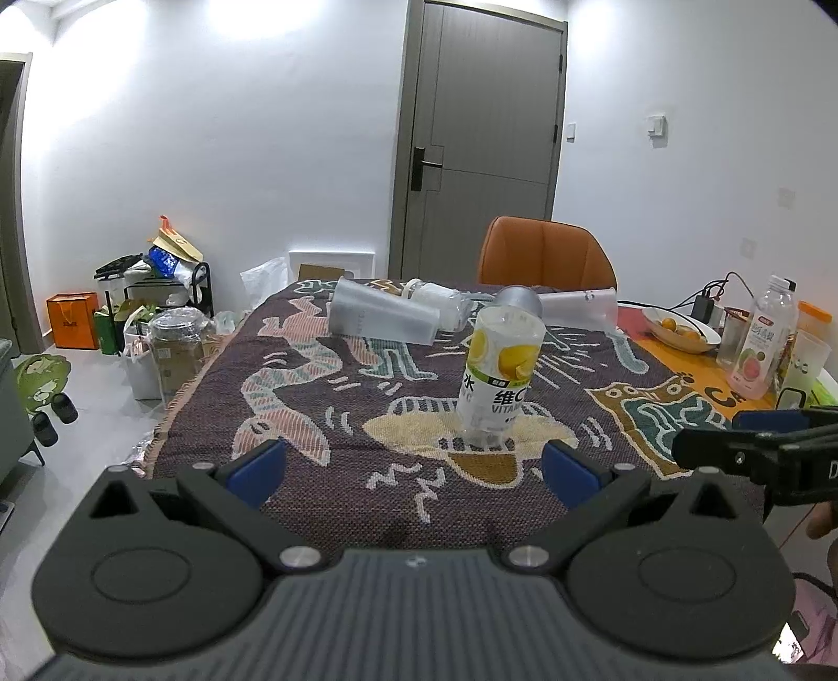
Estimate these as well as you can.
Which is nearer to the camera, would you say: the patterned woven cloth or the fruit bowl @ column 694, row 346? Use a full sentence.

Weighing the patterned woven cloth against the fruit bowl @ column 694, row 346 for camera distance, the nearer is the patterned woven cloth.

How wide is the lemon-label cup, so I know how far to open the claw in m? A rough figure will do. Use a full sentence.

The physical width of the lemon-label cup comes out to 0.06 metres.

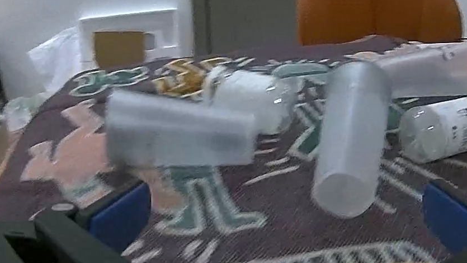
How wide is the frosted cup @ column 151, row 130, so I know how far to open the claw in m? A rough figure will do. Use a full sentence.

The physical width of the frosted cup @ column 151, row 130 comes out to 0.07 metres.

